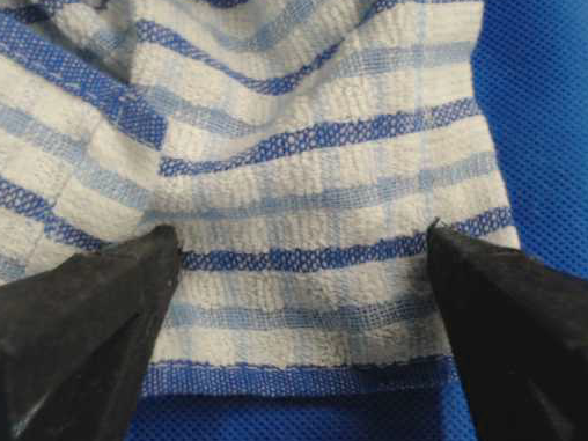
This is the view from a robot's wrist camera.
Input: Would you say the towel located at 303,169 or the point at 229,90 is farther from the camera?
Output: the point at 229,90
Input: Quick one: depth of the point at 142,147? Use centimetres.
Output: 16 cm
Input: The towel located at 303,169 is how far from the point at 411,179? Use centimetres.
Output: 3 cm
Input: From the viewpoint of this shot, is the point at 22,173 under 40 cm away? (yes/no)
Output: yes
Input: Along the viewing direction, how far away is the point at 411,179? Use centimetres.
Output: 16 cm
Input: I'd like the distance from the camera to the point at 286,207. Use centimetres.
Output: 16 cm
Input: Estimate how far from the lens the point at 283,19 is. Use centimetres.
Output: 14 cm
